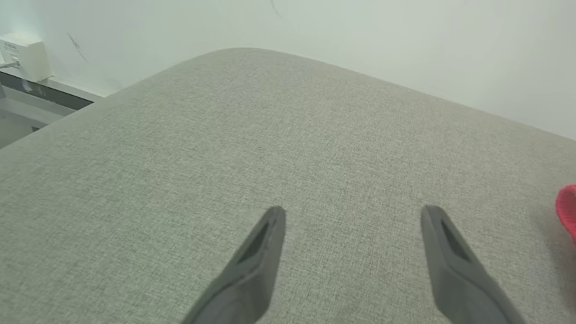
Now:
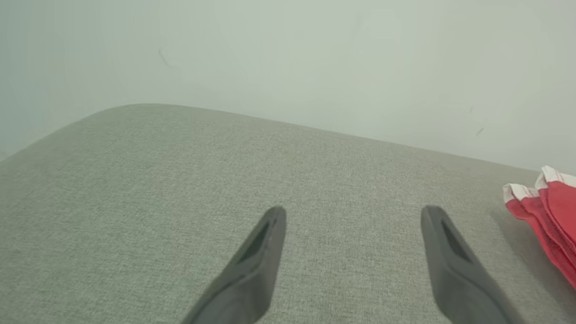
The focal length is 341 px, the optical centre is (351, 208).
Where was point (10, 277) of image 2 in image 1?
[142, 194]
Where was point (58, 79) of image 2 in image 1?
[174, 18]
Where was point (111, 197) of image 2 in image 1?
[230, 133]
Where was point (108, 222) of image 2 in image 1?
[228, 156]
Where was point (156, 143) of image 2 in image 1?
[270, 85]
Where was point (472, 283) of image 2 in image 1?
on the gripper
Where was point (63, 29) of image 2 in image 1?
out of view
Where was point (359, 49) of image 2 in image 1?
[480, 7]
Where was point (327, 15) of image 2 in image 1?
out of view
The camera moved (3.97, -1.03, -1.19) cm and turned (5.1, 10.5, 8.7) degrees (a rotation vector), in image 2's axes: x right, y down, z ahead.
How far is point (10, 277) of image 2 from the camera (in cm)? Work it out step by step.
In image 1: (142, 194)
Lens distortion: too large to triangulate
Depth by eye ~ 20.1 cm
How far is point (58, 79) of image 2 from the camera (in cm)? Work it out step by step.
In image 1: (174, 18)
Lens distortion: too large to triangulate
Depth by eye ~ 60.1 cm
